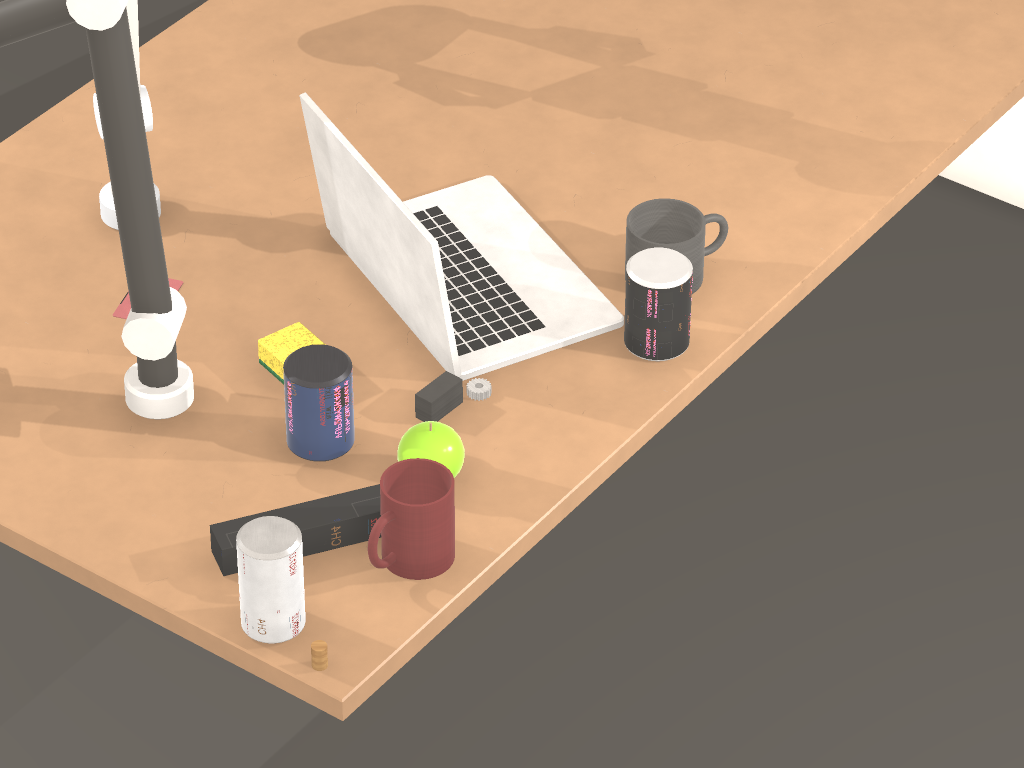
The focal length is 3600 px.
Input: How far back from the lens is point (47, 14), in metres? Leave out the unit.
Output: 3.67
Input: How far away does the laptop at (481, 254) sit from the point where this was shot, in metres? Leave out the unit.
Output: 4.17
Input: Report the depth value at the cylinder at (319, 655). I need it in metres. Leave out the unit.
Output: 3.63
Input: Checking: how far is point (47, 14) from the cylinder at (319, 655), in metres? Leave out the unit.
Output: 0.71
Input: I need to know: is the can at (319, 402) over 2 m from the camera?
Output: yes
